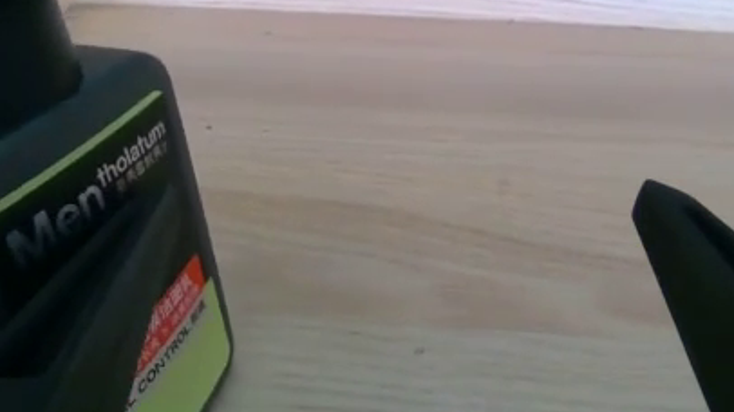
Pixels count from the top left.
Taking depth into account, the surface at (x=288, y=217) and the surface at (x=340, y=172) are 3.8 cm apart.
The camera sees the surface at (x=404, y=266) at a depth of 21.9 cm.
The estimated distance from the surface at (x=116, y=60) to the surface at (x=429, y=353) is 12.4 cm.
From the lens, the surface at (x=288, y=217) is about 24.0 cm away.
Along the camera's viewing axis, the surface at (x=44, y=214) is 10.3 cm out.
